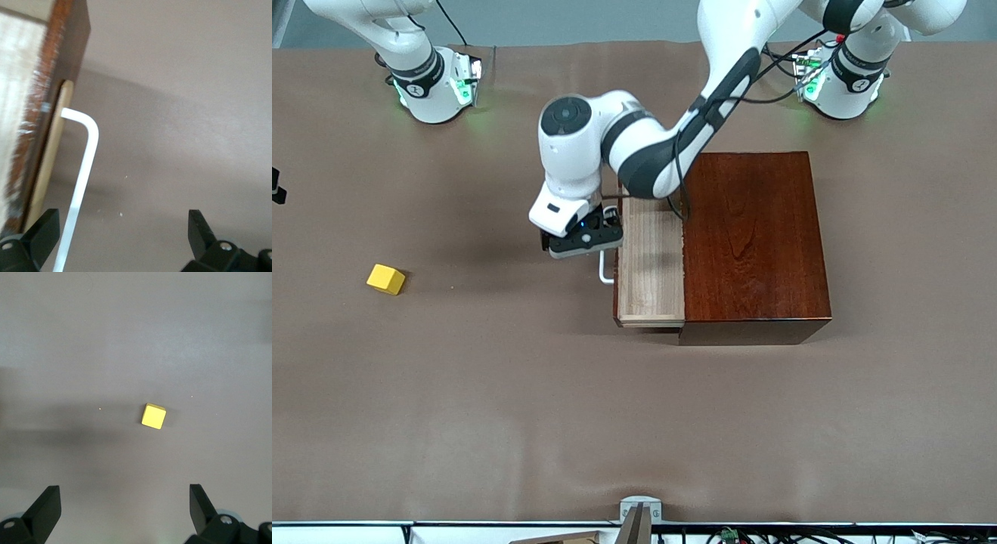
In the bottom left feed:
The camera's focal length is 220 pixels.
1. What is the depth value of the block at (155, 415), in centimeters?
55.0
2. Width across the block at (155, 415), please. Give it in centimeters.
5.7
